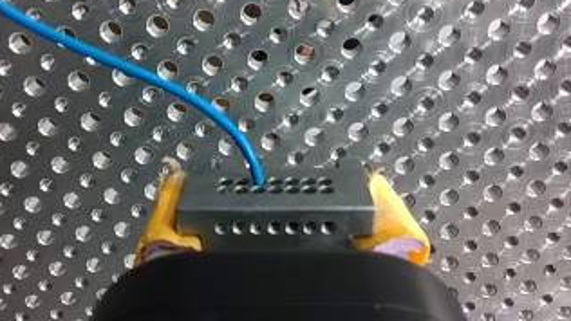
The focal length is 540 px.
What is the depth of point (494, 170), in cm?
25.5
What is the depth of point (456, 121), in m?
0.25
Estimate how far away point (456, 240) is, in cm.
27.2
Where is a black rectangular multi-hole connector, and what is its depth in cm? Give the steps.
Position in the image: (304, 211)
Edge pixels: (179, 210), (370, 203)
Size in pixels = sqrt((370 - 179)^2 + (210 - 203)^2) = 191 px
Physical size: about 4.2 cm
Distance = focal length * physical size / size in pixels = 540 * 4.2 / 191 = 11.9 cm
